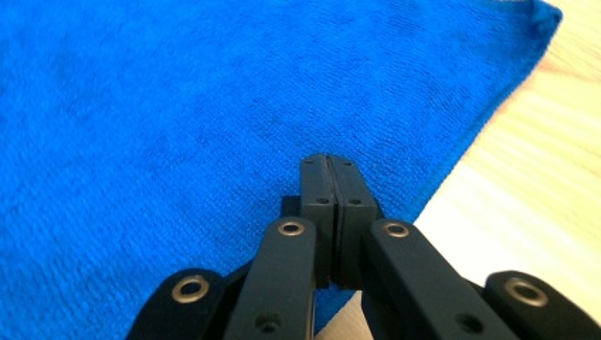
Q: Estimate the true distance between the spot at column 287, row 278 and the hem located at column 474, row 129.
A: 13.3 cm
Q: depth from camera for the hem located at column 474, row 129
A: 14.9 cm
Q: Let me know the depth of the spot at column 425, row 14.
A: 18.1 cm
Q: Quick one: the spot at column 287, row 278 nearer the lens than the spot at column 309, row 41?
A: yes
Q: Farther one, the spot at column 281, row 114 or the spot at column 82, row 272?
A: the spot at column 281, row 114
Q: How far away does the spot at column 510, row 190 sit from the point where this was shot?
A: 13.6 cm
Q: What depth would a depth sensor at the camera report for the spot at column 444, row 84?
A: 16.4 cm
